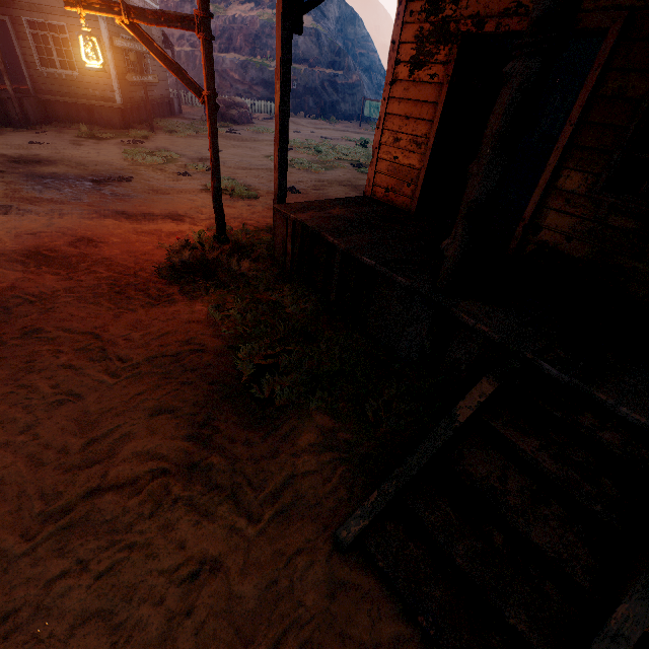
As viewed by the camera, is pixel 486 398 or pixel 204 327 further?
pixel 204 327

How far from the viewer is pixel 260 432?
2.84 metres

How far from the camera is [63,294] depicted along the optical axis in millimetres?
4191

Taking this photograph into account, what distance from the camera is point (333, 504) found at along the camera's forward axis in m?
2.42

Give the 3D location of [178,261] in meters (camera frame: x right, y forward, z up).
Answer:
(-2.06, 4.59, 0.90)

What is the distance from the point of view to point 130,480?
240cm

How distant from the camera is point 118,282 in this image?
4.57 metres

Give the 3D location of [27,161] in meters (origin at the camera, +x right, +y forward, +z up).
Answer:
(-8.03, 8.79, 4.41)

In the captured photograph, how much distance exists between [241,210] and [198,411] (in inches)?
230

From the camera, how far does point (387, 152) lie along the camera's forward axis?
5.35 metres

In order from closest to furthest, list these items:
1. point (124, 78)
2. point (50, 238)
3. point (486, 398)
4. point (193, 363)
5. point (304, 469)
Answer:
point (486, 398), point (304, 469), point (193, 363), point (50, 238), point (124, 78)

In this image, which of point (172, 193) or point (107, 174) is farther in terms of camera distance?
point (107, 174)

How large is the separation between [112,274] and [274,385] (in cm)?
320

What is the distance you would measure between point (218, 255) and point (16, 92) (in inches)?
607

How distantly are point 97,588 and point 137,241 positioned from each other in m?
5.22

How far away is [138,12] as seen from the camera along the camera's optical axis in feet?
13.2

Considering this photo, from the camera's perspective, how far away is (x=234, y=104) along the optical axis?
20.7 m

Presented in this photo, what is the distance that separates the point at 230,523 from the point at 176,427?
38.5 inches

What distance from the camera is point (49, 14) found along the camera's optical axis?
38.6ft

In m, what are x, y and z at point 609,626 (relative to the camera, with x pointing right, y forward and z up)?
(1.35, 1.54, -1.43)

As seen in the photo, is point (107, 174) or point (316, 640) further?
point (107, 174)

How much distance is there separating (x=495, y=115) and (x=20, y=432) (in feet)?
14.4

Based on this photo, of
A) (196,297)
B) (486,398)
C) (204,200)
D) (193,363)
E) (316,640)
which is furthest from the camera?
(204,200)
